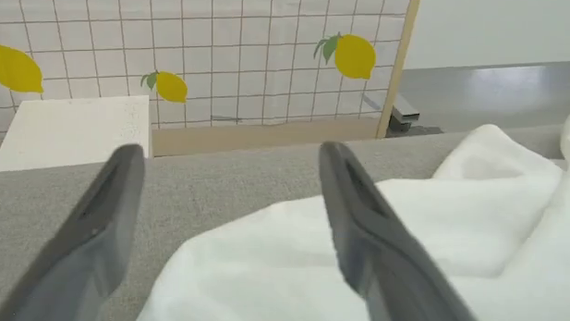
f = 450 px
[request] How far into the scene is the spot at pixel (515, 246), counting from the camera? (in centimetres) No need to be exact.
[reply] 23 centimeters.
[request] What's the camera's distance to the spot at pixel (133, 25)? (in centimetres) No need to be exact.
[reply] 68 centimeters.
[request] Can you tell me which is farther away, the spot at pixel (320, 63) or the spot at pixel (71, 8)?
[reply] The spot at pixel (320, 63).
[request] is the spot at pixel (515, 220) behind the spot at pixel (297, 179) depth-wise
Reply YES or NO.
[reply] NO.
[request] What is the distance between the camera and the spot at pixel (473, 162)? (in centimetres) No need to be exact.
[reply] 29 centimeters.
